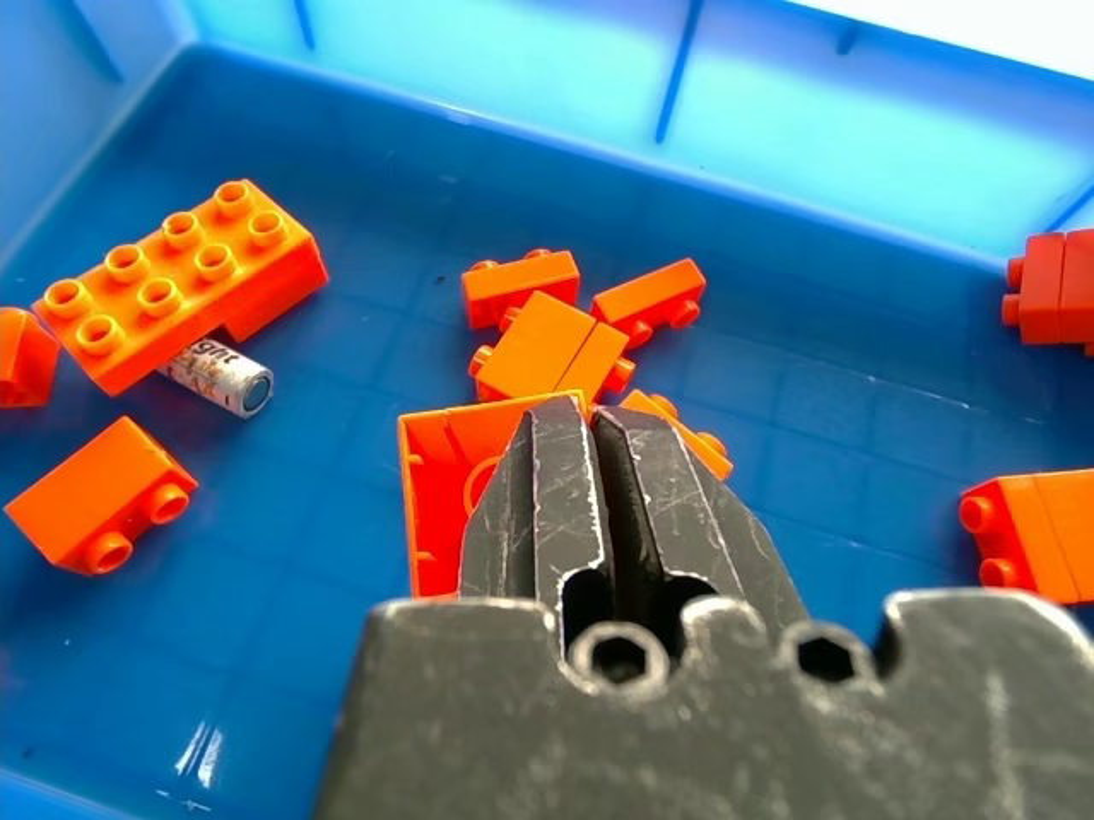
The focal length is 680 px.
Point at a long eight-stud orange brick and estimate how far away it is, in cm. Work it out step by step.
Pixel: (180, 279)
Edges: (74, 356), (297, 223)
Span in pixels = √((297 - 74)² + (356 - 223)²) = 260 px
Real span ≈ 6.0 cm
Depth = focal length · real span / span in pixels = 680 · 6.0 / 260 = 15.7 cm
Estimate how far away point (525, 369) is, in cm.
16.6
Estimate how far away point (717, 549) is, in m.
0.068
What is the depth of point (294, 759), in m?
0.141
